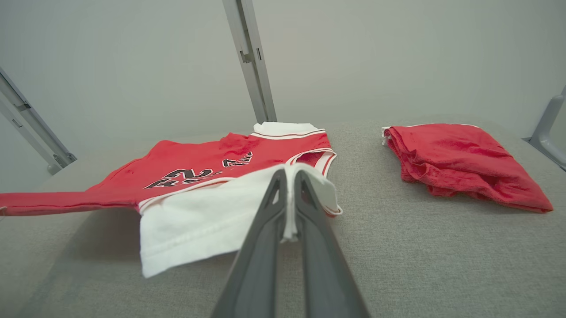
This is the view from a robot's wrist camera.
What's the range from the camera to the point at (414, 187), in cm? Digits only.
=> 28.9
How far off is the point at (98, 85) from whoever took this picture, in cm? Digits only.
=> 78.6
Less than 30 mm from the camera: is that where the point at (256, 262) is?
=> no
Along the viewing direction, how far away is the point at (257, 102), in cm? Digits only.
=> 78.1
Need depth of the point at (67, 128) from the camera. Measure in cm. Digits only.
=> 91.4
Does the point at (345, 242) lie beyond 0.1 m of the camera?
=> yes
